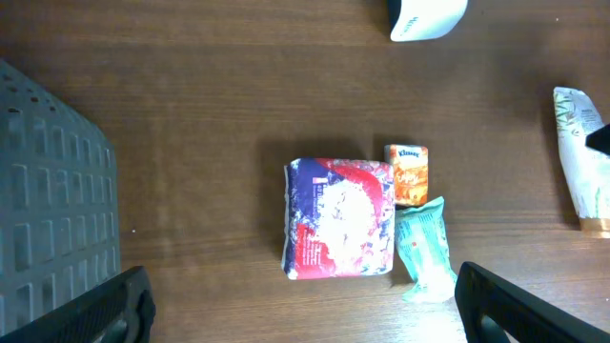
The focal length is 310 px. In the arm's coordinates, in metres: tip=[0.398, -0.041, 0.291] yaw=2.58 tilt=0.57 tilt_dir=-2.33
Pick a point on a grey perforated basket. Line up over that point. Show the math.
Grey perforated basket: at (60, 252)
Where the gripper would land: (275, 223)
Offset right in the picture ≈ -0.167 m
Offset up in the picture ≈ -0.015 m
Picture right, in the arm's axes = (cos(yaw), sin(yaw)) = (cos(2.58), sin(2.58)) = (-0.846, 0.533)
Picture up, in the arm's axes = (-sin(yaw), cos(yaw)) = (-0.533, -0.846)
Move = offset right * picture right + offset up * picture up = -0.167 * (-0.846, 0.533) + (-0.015) * (-0.533, -0.846) = (0.149, -0.076) m
Target = tip + move = (0.398, -0.041) + (0.149, -0.076) = (0.547, -0.117) m
Length of the move = sqrt(0.149^2 + (-0.076)^2) = 0.167 m
Lined up already (within 0.02 m)? 0.167 >= 0.02, so no
